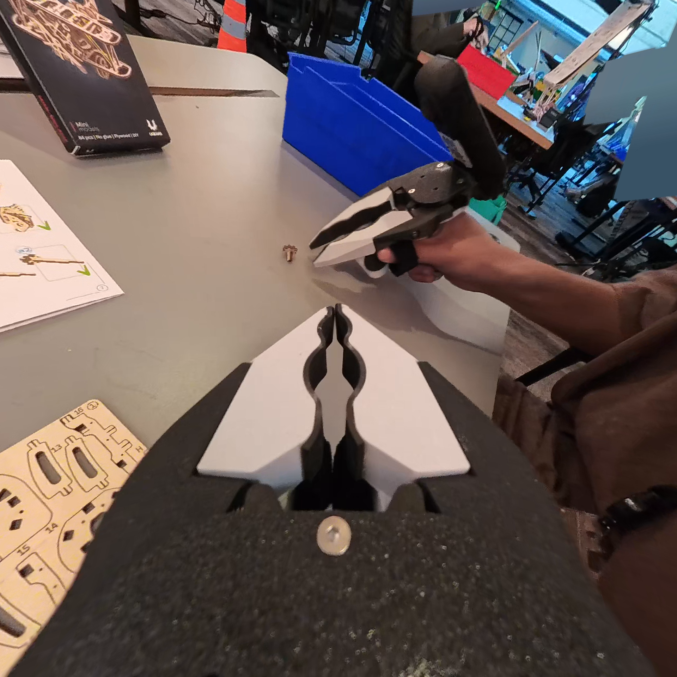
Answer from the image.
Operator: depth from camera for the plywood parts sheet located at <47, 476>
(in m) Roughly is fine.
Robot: It's about 0.14 m away.
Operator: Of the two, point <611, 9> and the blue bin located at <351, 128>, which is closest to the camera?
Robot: The blue bin located at <351, 128>, it seems.
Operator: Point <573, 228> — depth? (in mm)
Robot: Looks like 3697 mm.
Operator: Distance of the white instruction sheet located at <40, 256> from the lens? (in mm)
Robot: Estimated at 199 mm.
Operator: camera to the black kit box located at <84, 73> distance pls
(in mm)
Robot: Roughly 250 mm.
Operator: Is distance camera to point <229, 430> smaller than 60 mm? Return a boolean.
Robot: False
